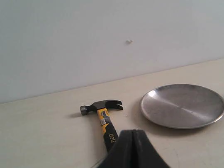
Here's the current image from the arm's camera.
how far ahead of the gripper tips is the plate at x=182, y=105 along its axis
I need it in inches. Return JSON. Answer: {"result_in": 14.3}
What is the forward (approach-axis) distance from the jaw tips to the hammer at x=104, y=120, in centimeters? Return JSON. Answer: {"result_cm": 30.6}
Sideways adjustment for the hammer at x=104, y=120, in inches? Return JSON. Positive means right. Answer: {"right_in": -2.5}
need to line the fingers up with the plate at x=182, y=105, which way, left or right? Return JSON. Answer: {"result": "right"}
